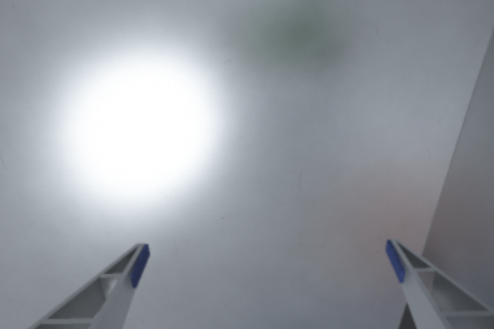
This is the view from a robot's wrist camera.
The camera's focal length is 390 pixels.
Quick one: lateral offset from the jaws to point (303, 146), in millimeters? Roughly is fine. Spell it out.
Twenty-five millimetres right
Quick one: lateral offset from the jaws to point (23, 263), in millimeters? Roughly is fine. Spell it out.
Two hundred five millimetres left
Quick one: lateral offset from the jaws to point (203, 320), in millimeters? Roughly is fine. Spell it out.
Fifty-eight millimetres left
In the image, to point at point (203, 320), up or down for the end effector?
Down
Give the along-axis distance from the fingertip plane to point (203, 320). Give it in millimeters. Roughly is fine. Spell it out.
One hundred thirty-seven millimetres
